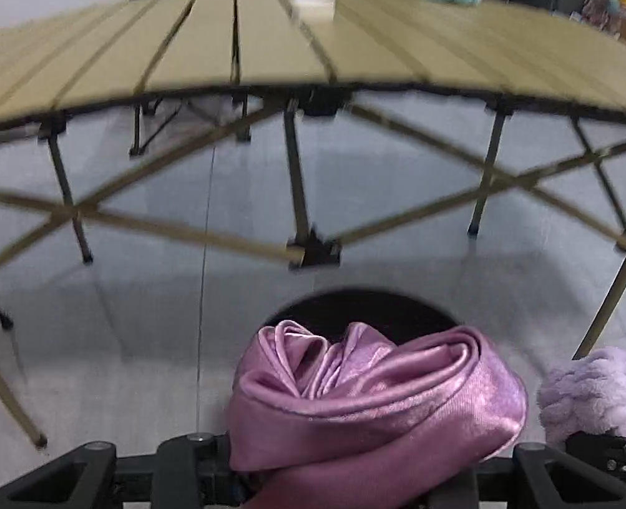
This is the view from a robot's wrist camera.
**Pixel (390, 57) vs pixel (286, 271): is the first one farther from the camera? Return a boolean.**
false

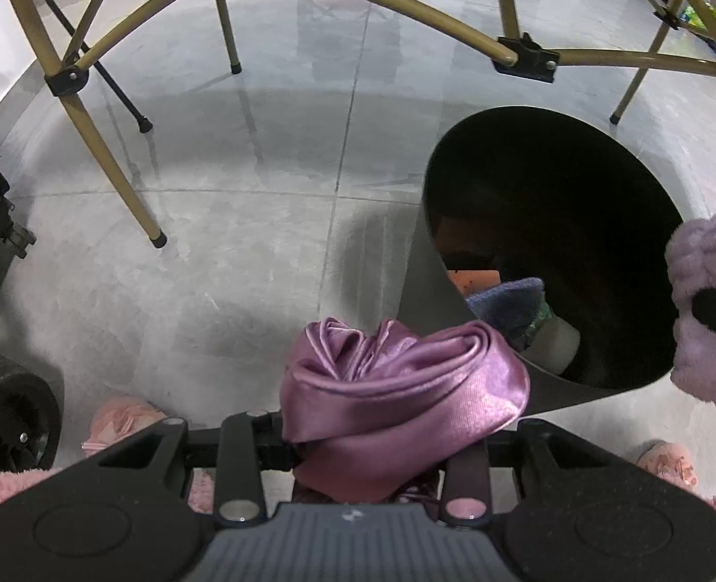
**Pixel (120, 411) vs pixel (639, 58): is the first one farther from the camera? Return a boolean.**
true

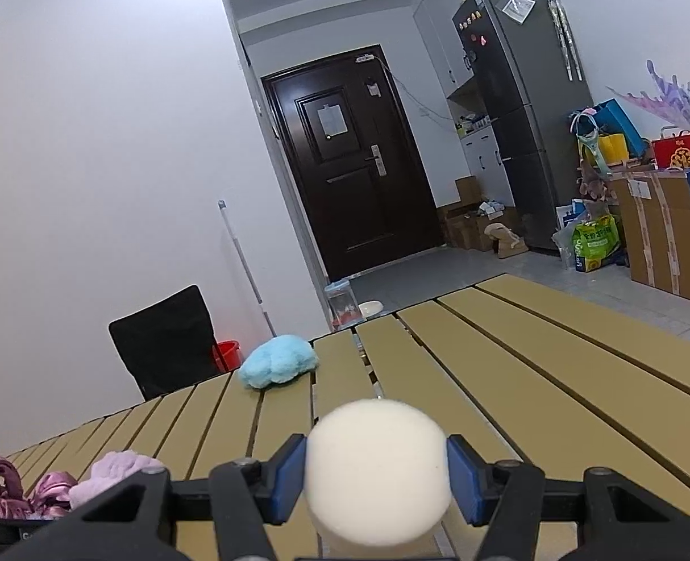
**Pixel (90, 149) vs pixel (303, 545): is the first one farther from the camera? Return a boolean.**
true

